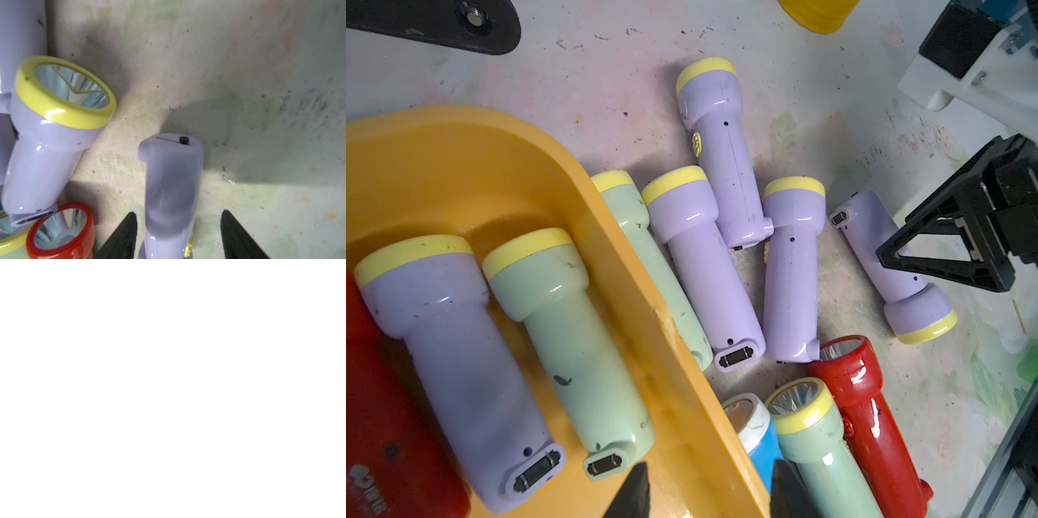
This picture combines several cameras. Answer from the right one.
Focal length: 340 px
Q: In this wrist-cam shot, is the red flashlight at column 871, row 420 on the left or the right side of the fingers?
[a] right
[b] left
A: a
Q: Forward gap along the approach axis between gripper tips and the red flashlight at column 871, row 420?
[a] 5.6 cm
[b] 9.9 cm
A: b
